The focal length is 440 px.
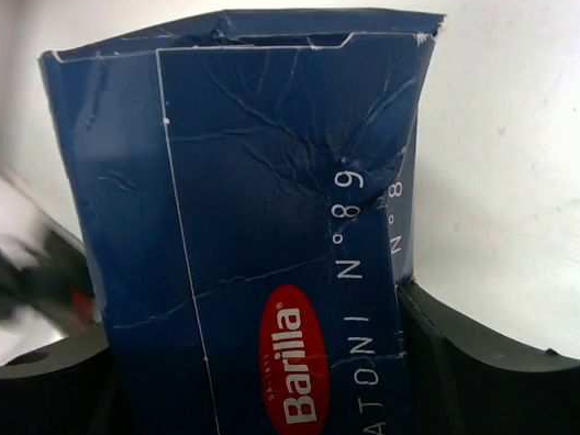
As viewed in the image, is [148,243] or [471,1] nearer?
[148,243]

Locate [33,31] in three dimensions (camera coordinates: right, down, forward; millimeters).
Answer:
(-368, -267, 633)

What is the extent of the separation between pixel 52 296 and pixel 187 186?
505 millimetres

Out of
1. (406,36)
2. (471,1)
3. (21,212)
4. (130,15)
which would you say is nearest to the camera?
(406,36)

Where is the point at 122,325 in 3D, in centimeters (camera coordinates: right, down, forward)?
(-3.4, 2.2, 8.8)

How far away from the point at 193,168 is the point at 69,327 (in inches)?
21.38

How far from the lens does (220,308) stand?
0.284ft

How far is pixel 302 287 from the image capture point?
0.086 m

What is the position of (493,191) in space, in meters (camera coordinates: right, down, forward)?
(0.124, -0.016, 0.257)

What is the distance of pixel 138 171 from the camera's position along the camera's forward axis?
0.265 feet

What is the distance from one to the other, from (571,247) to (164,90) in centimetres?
23.9

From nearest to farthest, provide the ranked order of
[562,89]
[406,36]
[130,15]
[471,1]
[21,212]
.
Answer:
[406,36], [562,89], [471,1], [130,15], [21,212]

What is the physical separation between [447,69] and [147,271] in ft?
0.828

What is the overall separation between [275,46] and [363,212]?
0.035 m

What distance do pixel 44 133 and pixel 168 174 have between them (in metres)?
0.622

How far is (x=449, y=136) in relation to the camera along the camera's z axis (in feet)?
0.899

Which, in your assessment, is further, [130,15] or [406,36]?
[130,15]

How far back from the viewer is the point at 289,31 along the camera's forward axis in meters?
0.080

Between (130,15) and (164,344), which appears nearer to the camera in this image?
(164,344)

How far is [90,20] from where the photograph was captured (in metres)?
0.539

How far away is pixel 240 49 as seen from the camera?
7.9 centimetres

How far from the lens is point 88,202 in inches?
3.27

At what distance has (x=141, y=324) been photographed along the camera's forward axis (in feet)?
0.288
